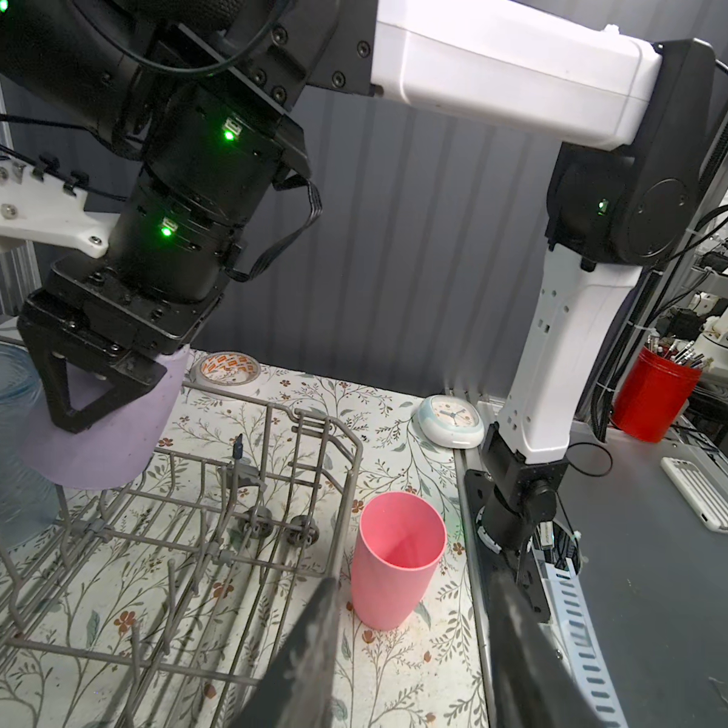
1. In image terms, is the needed movement of the dish rack located at [240, 587] to the left or to the right to align it with the gripper?
right
2. The pink cup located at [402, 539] is where the dish rack located at [240, 587] has to end up. Which way does it move, left or right?
right
3. After the gripper moves 11 cm in its pointing direction, are the fingertips short of the point level with the pink cup?
yep
